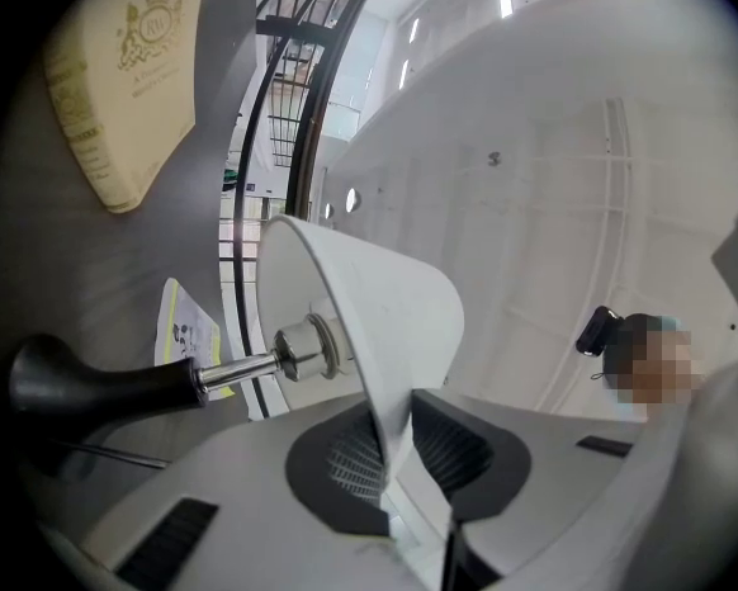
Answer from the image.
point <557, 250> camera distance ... 1.45 m
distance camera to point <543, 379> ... 1.62 m
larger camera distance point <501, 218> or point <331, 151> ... point <331, 151>
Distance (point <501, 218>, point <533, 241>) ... 0.48 m
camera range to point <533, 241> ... 1.66 m
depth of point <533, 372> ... 1.73 m
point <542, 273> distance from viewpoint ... 1.62 m
